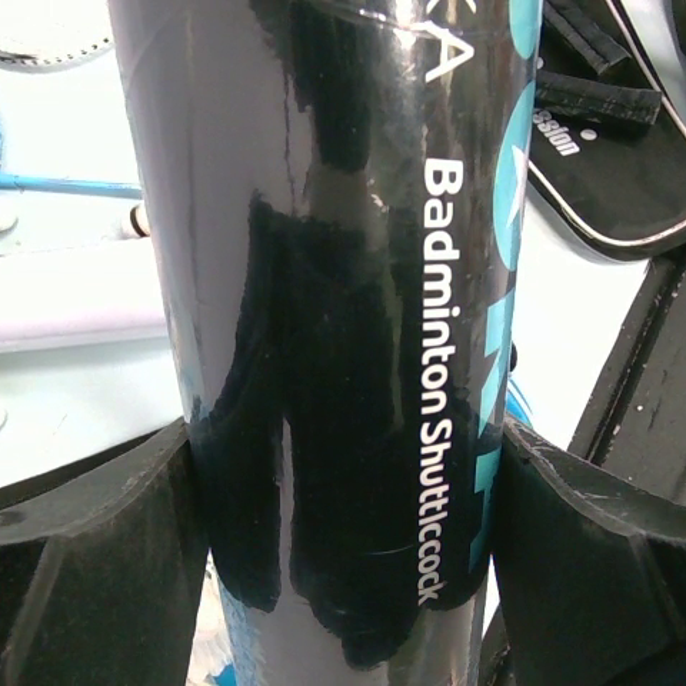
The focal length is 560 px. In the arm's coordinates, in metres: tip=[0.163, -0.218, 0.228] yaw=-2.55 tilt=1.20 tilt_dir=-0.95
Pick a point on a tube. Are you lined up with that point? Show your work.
Tube: pixel (335, 172)
Spot straight below the gripper: (353, 413)
Error right in the picture ≈ 0.006 m (as if seen from straight overhead; perspective puts the point's pixel left of the landing spot)
Error up in the picture ≈ 0.014 m
Picture right, in the arm's axes = (cos(yaw), sin(yaw)) = (cos(-2.55), sin(-2.55)) = (-0.830, -0.558)
Picture up, in the arm's axes = (-sin(yaw), cos(yaw)) = (0.558, -0.830)
Move = error right × picture right + error up × picture up = 0.006 × (-0.830, -0.558) + 0.014 × (0.558, -0.830) = (0.003, -0.015) m
Target = tip + move = (0.163, -0.218) + (0.003, -0.015) = (0.166, -0.233) m
Length of the move = √(0.003² + (-0.015)²) = 0.015 m
Lined up (within 0.02 m)? 0.015 < 0.02, so yes
